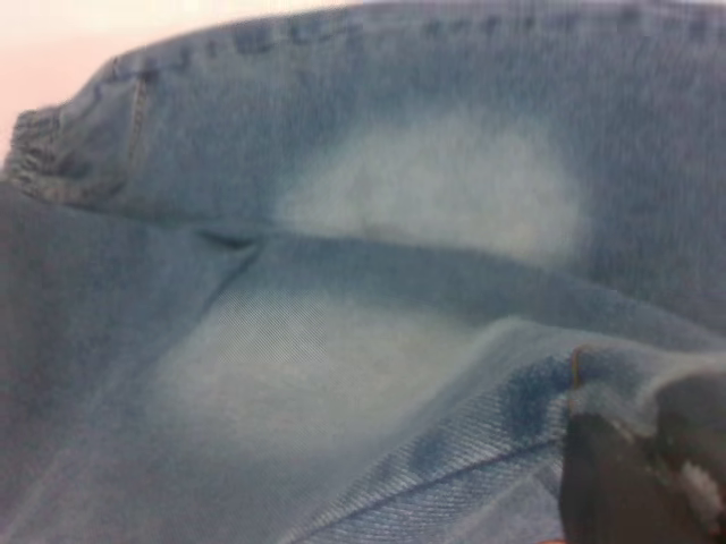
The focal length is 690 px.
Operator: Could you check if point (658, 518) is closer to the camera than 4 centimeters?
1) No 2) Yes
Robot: 1
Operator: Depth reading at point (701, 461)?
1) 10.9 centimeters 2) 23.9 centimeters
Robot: 1
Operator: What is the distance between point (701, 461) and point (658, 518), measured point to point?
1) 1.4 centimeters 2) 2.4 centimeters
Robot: 2
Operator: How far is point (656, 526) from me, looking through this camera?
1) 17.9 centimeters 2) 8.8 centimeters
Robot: 2
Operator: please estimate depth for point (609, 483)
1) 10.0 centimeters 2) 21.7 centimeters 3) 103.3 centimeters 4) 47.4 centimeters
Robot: 1
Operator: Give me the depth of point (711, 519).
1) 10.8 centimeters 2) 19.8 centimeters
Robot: 1
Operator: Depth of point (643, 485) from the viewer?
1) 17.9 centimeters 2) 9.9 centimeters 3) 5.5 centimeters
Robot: 2
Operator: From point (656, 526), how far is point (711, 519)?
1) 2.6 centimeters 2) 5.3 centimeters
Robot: 1
